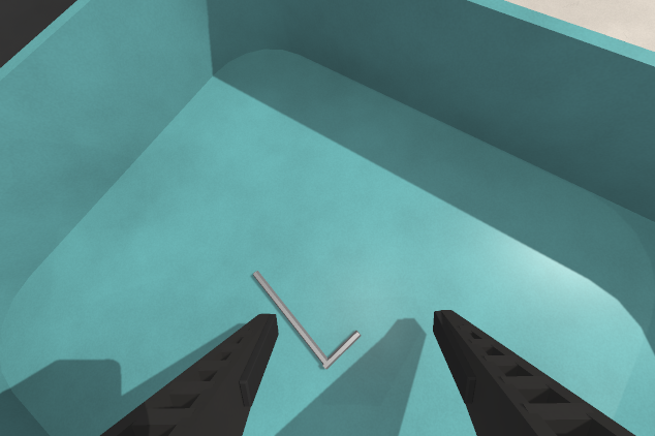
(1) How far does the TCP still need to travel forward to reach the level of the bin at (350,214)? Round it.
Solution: 4 cm
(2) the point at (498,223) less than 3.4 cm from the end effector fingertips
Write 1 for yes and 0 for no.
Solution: 0
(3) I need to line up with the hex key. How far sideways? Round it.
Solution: Left 2 cm
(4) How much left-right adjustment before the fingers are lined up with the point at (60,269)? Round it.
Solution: Left 15 cm
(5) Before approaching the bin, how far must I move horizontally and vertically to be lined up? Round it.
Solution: Left 0 cm and up 3 cm
